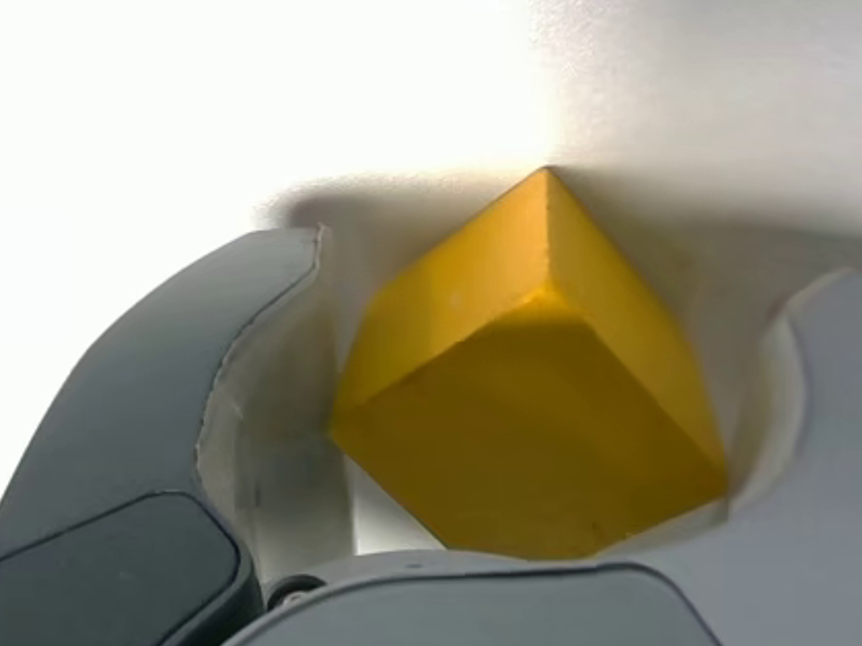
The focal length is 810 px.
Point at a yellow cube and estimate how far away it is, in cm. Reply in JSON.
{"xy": [523, 400], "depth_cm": 10.7}
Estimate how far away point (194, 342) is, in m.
0.09
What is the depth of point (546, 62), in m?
0.12
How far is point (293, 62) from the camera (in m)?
0.13
